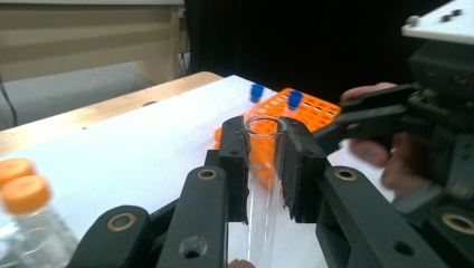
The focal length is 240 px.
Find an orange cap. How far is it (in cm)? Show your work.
Position in the image: (25, 191)
Edges: (22, 178), (30, 211)
Span in pixels = √((30 - 22)² + (211 - 178)²) = 34 px
Real span ≈ 1.9 cm
Depth = focal length × real span / span in pixels = 240 × 1.9 / 34 = 13.4 cm
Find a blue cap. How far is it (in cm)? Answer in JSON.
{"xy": [257, 88], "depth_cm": 29.5}
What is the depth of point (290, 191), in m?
0.089
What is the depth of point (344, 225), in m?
0.061
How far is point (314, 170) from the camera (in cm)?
8.0
